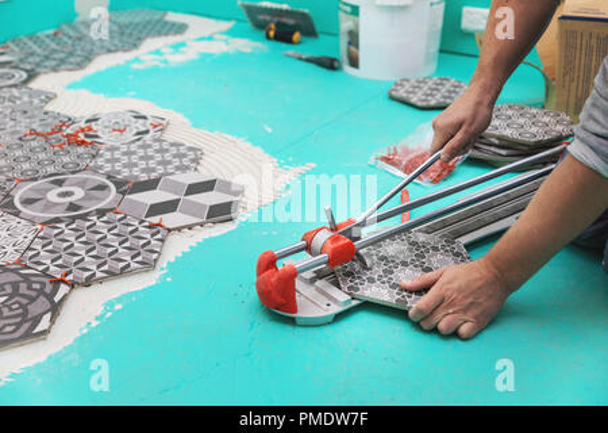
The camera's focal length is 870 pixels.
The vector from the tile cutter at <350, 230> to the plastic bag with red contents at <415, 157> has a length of 0.4 m.
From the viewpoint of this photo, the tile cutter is 1.3 m away.
